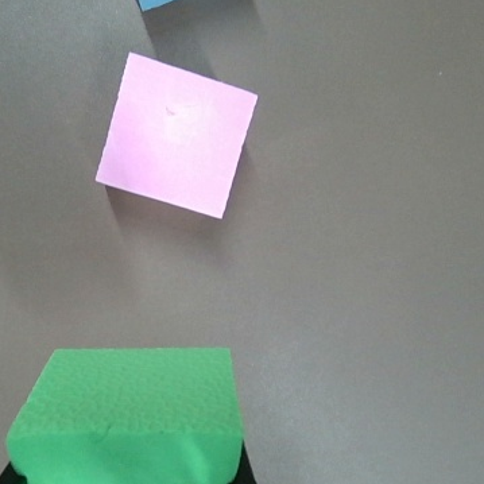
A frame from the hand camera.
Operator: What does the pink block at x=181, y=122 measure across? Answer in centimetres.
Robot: My estimate is 6.1 cm.
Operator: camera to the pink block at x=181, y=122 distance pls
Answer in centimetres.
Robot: I'd say 24.1 cm.
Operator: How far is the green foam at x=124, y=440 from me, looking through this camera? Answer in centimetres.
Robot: 12.2 cm from the camera.
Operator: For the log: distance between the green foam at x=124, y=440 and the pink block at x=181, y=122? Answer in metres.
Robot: approx 0.164 m
